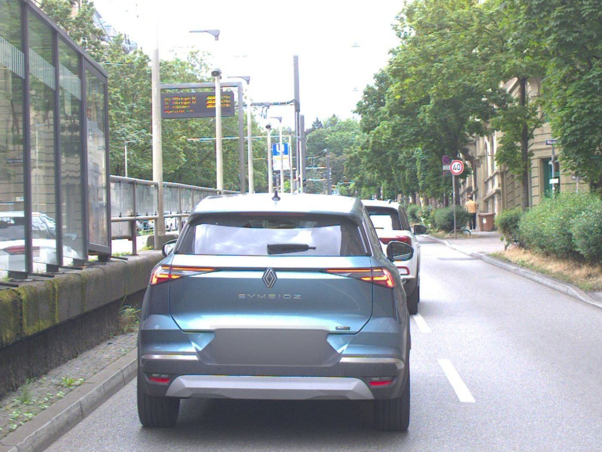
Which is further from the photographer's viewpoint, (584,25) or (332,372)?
(584,25)

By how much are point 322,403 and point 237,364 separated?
1.84 ft

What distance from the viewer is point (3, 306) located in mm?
9375

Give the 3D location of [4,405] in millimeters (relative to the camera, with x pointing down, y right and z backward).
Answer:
(1164, -1932, -9602)

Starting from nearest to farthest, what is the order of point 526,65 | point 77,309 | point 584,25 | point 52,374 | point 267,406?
point 267,406
point 52,374
point 77,309
point 584,25
point 526,65

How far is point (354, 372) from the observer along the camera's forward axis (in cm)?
855

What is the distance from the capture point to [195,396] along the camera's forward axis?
338 inches

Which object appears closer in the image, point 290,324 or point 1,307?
point 290,324

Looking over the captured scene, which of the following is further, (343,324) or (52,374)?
(52,374)

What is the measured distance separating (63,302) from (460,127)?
51691mm

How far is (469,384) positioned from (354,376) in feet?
13.5

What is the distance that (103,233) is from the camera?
14011 mm

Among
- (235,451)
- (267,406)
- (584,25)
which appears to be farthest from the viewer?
(584,25)

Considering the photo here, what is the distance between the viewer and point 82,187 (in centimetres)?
1336

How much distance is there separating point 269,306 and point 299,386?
487 mm

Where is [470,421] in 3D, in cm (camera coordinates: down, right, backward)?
(135, 119, -1035)

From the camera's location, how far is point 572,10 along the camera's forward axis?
25184 millimetres

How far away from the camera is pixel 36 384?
10.7m

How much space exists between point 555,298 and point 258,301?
52.4ft

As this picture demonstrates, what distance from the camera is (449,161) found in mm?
69379

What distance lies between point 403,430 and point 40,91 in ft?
14.1

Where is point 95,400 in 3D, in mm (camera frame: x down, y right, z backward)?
(1205, -1426, -10256)

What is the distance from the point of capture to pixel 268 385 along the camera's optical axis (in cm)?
856
